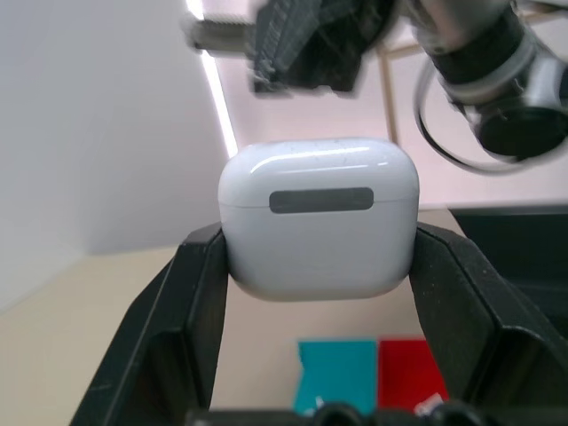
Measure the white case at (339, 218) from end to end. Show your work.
Physical size ≈ 4.8 cm
Opposite edges: (222, 224), (416, 215)
Apparent size = √((416 - 222)² + (224 - 215)²) = 194 px
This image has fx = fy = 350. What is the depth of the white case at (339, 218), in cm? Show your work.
Depth = focal length × physical size / apparent size = 350 × 4.8 / 194 = 8.7 cm
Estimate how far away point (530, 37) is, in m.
0.24
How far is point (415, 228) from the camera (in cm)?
8.8
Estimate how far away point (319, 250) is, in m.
0.09
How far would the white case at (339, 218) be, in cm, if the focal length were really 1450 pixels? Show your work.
Depth = focal length × physical size / apparent size = 1450 × 4.8 / 194 = 35.9 cm
